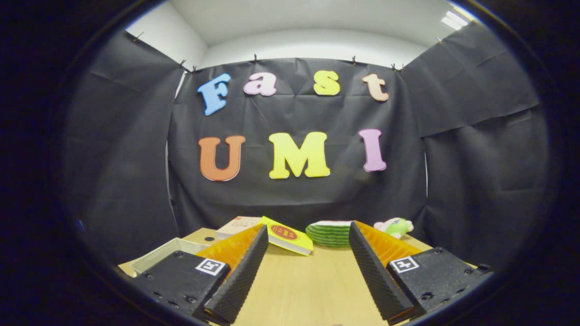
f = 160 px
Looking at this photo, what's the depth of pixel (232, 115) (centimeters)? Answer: 94.7 cm
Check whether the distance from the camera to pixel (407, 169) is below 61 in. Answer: yep
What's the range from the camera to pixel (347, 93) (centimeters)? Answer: 93.1 cm
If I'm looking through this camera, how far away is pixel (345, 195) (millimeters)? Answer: 877 mm
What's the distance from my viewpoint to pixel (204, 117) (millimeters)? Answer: 953 mm
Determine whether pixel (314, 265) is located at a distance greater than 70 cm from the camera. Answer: nope
